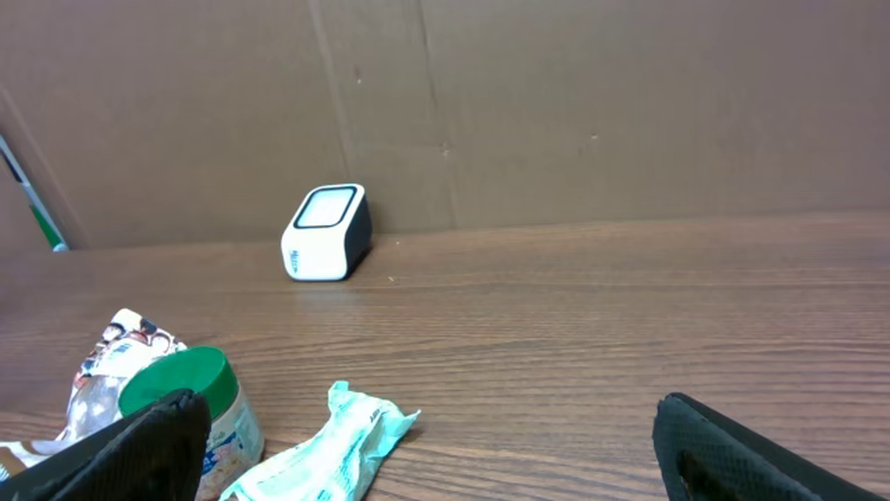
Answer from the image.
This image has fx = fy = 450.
Q1. Measure the sideways offset of the small jar from the jaws. (in metres) Round it. Count left as positive.
A1. +0.16

Q2. you're the gripper. is the green packet less than 0.1 m from your fingertips?
A2. nope

Q3. Determine if the end effector, advanced 0.2 m along its pointing direction, would still be short of the small jar.
A3. nope

